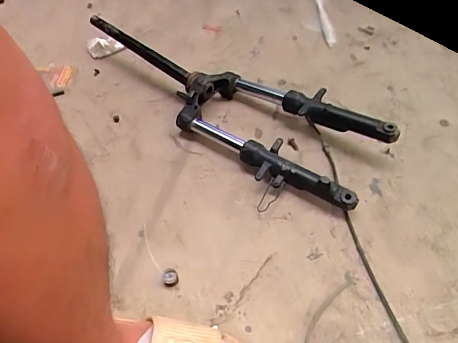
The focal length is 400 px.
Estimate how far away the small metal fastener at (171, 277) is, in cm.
61.2
